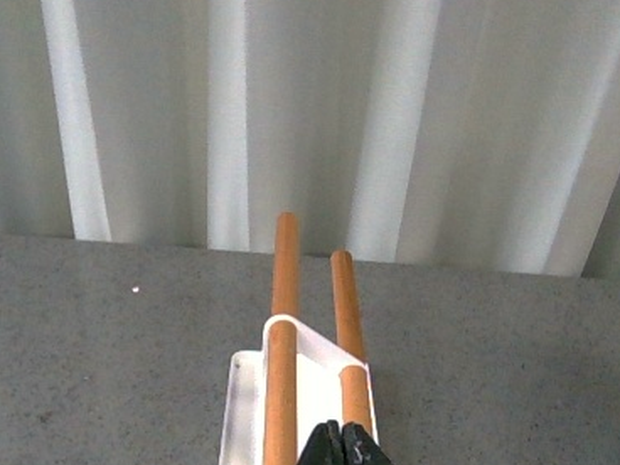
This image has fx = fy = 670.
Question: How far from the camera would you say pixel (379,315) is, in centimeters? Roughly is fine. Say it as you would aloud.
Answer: Sixty-one centimetres.

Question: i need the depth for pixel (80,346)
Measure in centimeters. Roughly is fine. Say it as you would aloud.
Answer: Fifty-three centimetres.

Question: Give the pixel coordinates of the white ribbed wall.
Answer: (268,61)

